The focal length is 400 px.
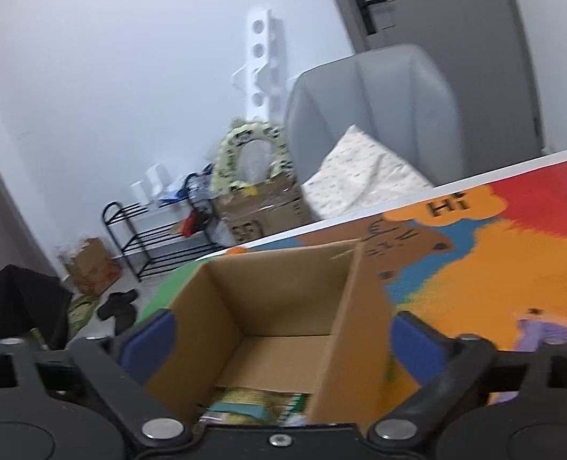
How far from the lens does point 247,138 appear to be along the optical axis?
64.98 inches

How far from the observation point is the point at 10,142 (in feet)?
7.313

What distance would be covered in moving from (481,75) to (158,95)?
5.511 feet

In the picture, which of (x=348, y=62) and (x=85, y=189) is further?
(x=85, y=189)

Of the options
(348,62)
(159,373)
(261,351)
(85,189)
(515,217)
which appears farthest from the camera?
(85,189)

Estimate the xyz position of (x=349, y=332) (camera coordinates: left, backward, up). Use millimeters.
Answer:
(-40, -235, -62)

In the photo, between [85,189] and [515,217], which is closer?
[515,217]

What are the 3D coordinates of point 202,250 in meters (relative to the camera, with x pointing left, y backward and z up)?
(0.475, -2.305, -0.124)

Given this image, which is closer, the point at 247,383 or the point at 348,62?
the point at 247,383

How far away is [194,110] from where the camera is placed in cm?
199.1

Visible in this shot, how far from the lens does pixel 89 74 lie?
6.414ft

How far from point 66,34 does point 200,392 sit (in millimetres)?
2305

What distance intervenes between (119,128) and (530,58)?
2256mm

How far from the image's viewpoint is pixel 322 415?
18.5 centimetres

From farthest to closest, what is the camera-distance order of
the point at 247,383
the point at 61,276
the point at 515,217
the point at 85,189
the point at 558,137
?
1. the point at 61,276
2. the point at 85,189
3. the point at 558,137
4. the point at 515,217
5. the point at 247,383

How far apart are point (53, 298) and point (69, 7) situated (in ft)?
5.322

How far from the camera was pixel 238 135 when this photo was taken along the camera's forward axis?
1.630m

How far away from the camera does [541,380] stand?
0.065m

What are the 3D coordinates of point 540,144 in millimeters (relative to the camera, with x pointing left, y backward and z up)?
(-1383, -1785, 450)

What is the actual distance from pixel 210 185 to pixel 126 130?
743mm

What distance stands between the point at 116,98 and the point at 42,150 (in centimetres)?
72.2

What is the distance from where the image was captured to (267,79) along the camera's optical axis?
1.782 meters

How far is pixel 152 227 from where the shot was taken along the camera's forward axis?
2.392 m
